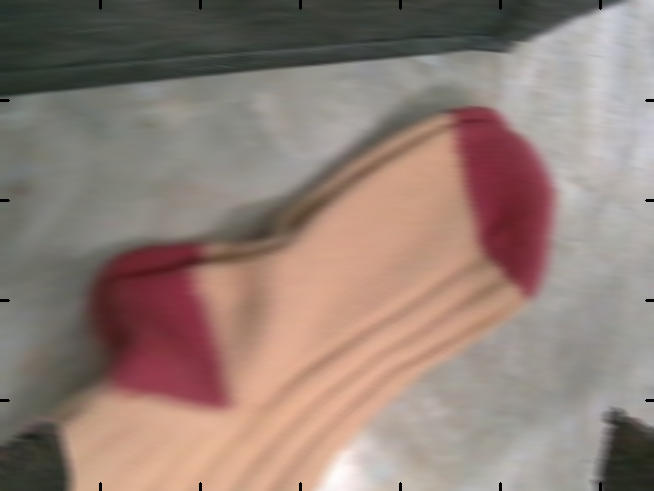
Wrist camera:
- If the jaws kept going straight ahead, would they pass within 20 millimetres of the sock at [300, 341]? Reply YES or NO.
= NO
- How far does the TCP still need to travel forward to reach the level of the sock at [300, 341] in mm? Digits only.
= 80
